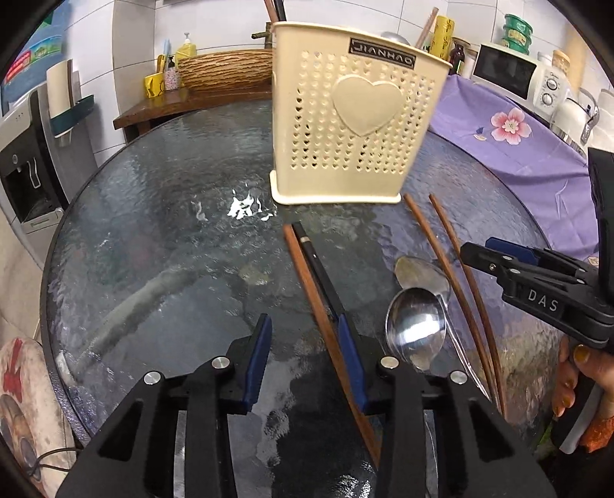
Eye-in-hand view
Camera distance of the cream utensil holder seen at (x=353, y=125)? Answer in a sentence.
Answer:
It's roughly 15.8 cm from the lens.
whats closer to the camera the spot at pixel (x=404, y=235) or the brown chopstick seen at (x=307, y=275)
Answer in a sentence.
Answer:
It's the brown chopstick seen at (x=307, y=275).
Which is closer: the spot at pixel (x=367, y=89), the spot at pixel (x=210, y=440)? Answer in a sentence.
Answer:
The spot at pixel (x=210, y=440) sits closer.
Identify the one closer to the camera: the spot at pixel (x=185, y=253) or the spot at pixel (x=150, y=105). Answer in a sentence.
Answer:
The closer one is the spot at pixel (x=185, y=253).
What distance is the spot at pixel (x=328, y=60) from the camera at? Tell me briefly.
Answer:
About 11.4 cm.
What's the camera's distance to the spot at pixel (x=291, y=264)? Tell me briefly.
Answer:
Looks like 16.9 cm.
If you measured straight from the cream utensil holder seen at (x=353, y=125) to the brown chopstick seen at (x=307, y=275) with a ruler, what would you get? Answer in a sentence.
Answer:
I'd say 11.9 cm.
